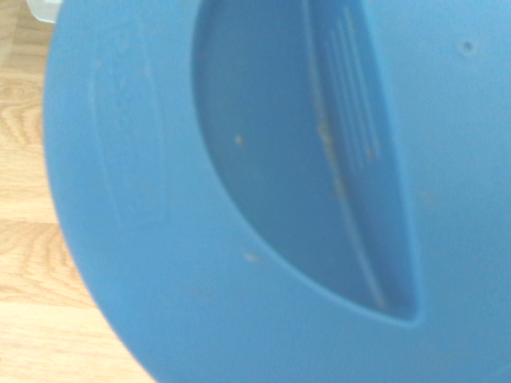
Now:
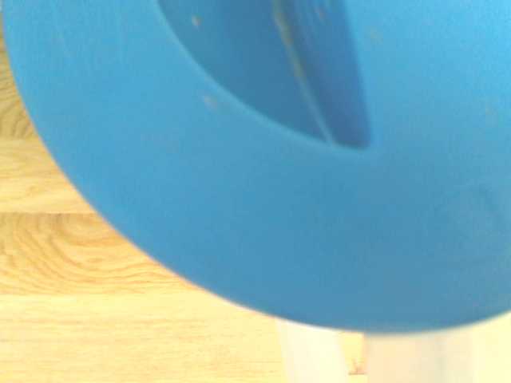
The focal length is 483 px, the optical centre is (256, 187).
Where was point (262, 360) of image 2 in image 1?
out of view
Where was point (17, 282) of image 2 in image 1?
[77, 294]
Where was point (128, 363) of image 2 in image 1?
out of view
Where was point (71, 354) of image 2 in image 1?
[126, 370]
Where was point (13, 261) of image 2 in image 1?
[74, 272]
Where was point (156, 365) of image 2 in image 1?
out of view
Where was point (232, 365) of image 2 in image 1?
out of view
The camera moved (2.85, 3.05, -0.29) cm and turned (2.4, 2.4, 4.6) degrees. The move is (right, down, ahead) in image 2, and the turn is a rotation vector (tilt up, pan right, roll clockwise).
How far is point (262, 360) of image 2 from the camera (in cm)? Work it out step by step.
Match in image 1: out of view, so can't triangulate
Estimated depth: about 30.1 cm
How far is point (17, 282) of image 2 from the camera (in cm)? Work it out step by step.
Match in image 1: (77, 294)
Lens distortion: small
Without the rotation = (77, 294) rotated by (-2.4, -2.4, -4.6) degrees = (62, 333)
Disparity in y = 333 - 282 = 51 px
Pixels from centre = 333 - 187 = 146 px
Depth = (focal length * move down - pixels from centre * move ahead) / disparity = (483 * 3.05 - 146 * (-0.29)) / 51 = (1473.15 - (-42.34)) / 51 = 1515.49 / 51 = 29.7 cm
